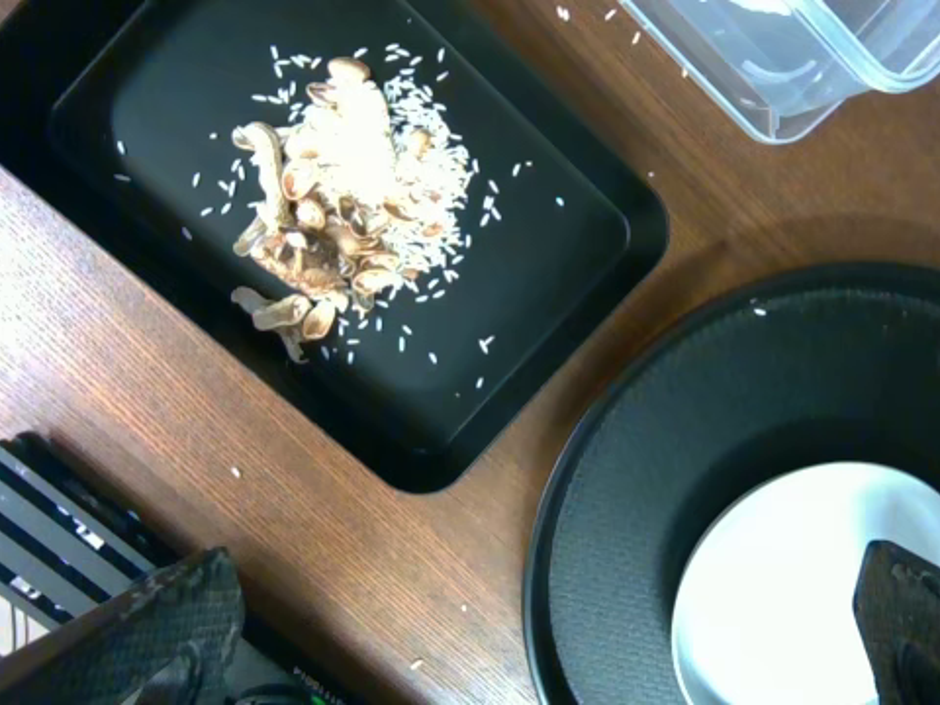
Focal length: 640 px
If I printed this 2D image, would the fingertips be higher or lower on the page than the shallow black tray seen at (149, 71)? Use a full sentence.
In the 2D image, the fingertips appear lower than the shallow black tray seen at (149, 71).
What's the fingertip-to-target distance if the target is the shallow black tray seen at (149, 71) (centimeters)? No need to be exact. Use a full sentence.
From the end effector fingertips to the shallow black tray seen at (149, 71) it is 33 centimetres.
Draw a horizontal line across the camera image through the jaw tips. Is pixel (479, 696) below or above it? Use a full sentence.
In the camera image, pixel (479, 696) is below the jaw tips.
